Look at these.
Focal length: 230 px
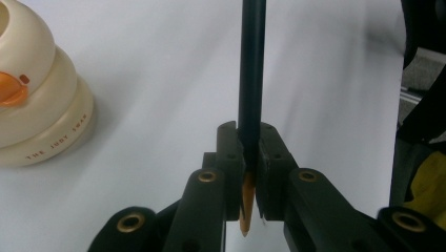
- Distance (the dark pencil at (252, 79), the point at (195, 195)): 45 millimeters.
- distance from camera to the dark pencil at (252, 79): 82 millimeters.
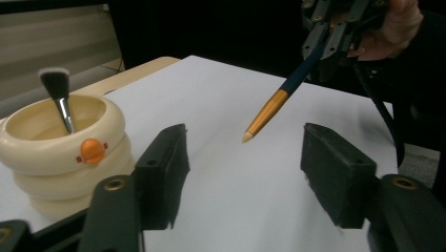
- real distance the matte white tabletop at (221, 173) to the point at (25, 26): 1479 millimeters.
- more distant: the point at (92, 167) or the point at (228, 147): The point at (228, 147).
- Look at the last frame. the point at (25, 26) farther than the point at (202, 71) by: 629 millimeters.
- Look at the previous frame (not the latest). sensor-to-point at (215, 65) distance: 263 millimeters.
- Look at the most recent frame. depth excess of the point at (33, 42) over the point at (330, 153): 1151 millimeters.
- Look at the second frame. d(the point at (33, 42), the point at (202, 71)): 1238 millimeters.
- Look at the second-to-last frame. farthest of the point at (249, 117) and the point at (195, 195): The point at (249, 117).
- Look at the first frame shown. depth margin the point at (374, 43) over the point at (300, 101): 56 millimeters.
